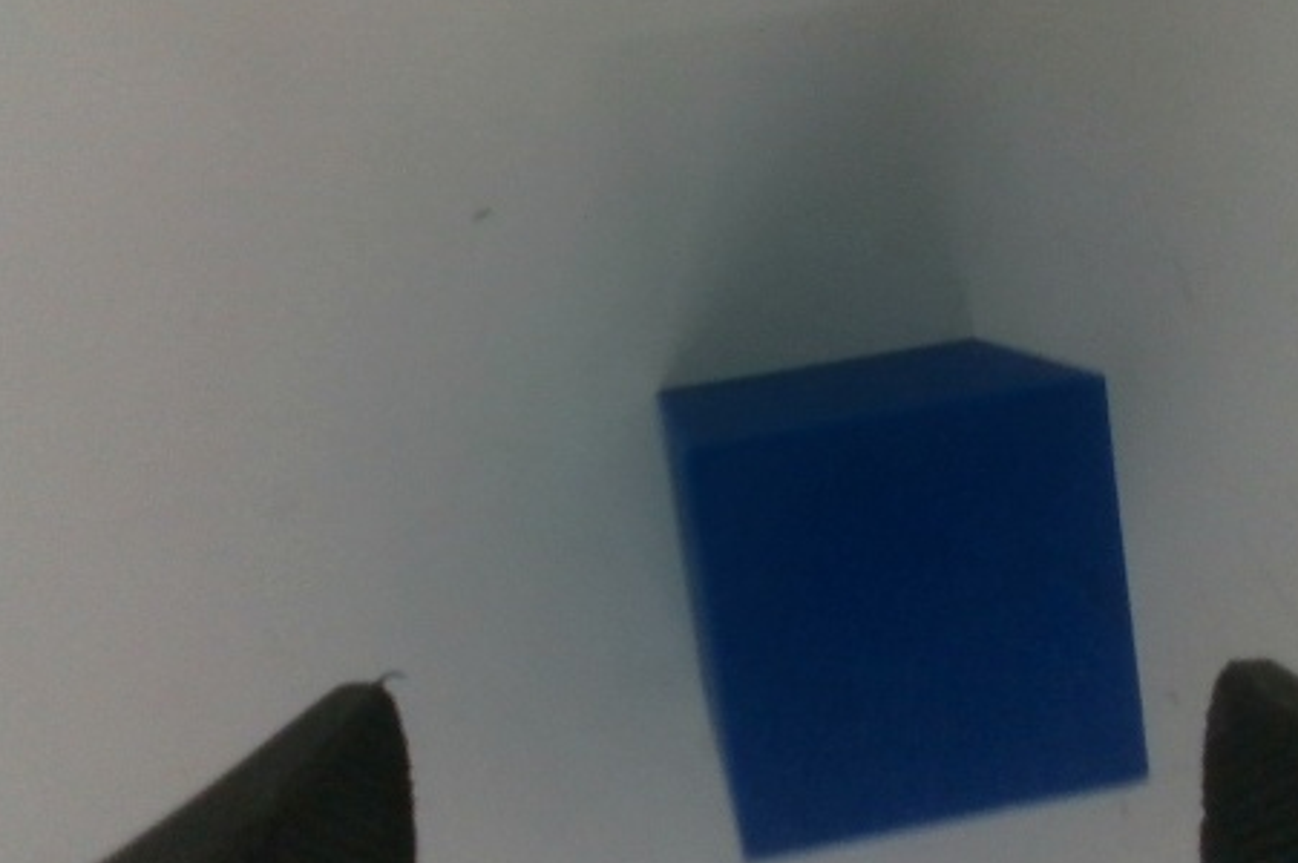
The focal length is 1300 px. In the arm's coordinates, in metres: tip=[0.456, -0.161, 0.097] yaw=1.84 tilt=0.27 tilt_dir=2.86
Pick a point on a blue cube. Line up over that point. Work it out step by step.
Blue cube: at (905, 596)
Spot straight below the gripper: (767, 658)
Error right in the image ≈ 0.016 m
Error up in the image ≈ 0.006 m
Image right, in the arm's axes = (cos(yaw), sin(yaw)) = (cos(1.84), sin(1.84)) = (-0.266, 0.964)
Image up, in the arm's axes = (-sin(yaw), cos(yaw)) = (-0.964, -0.266)
Move = error right × image right + error up × image up = 0.016 × (-0.266, 0.964) + 0.006 × (-0.964, -0.266) = (-0.010, 0.014) m
New position = tip + move = (0.456, -0.161) + (-0.010, 0.014) = (0.446, -0.147) m
Length of the move = √((-0.010)² + 0.014²) = 0.017 m
Lined up already (within 0.02 m)? 0.017 < 0.02, so yes
